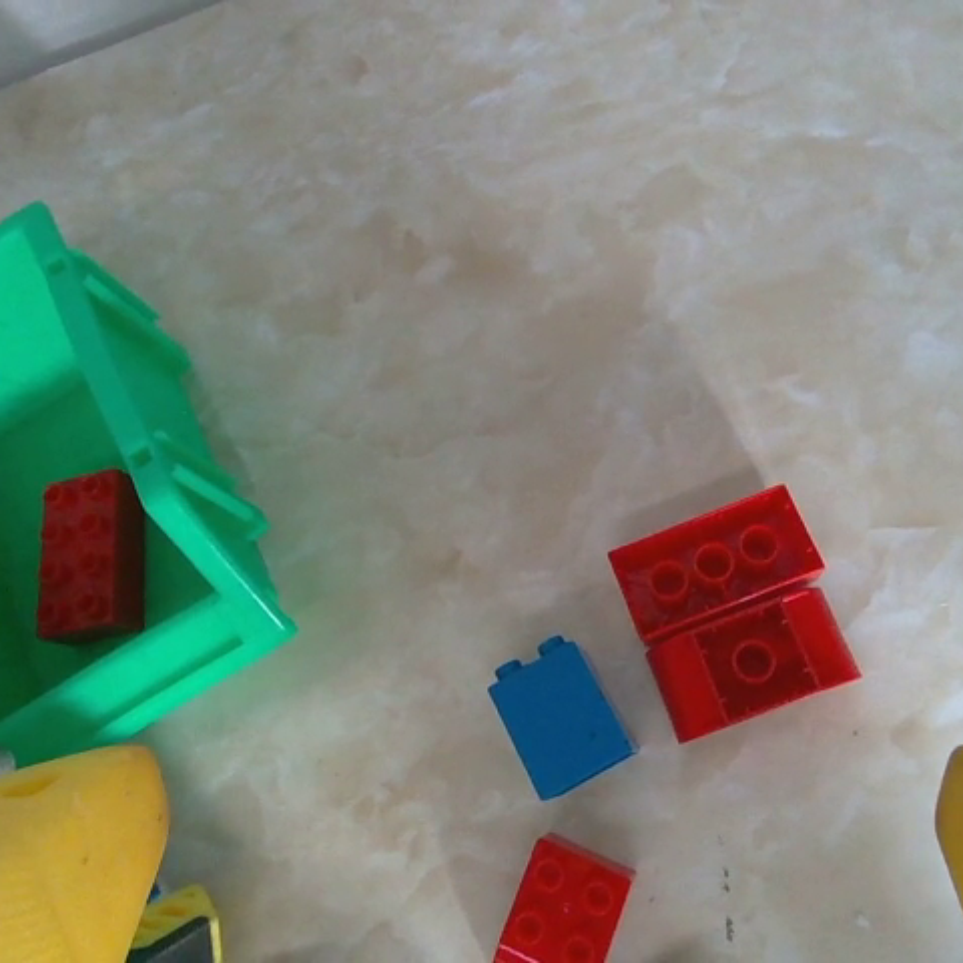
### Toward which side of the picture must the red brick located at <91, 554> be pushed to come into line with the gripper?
right

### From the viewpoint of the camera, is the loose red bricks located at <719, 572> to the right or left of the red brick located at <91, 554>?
right

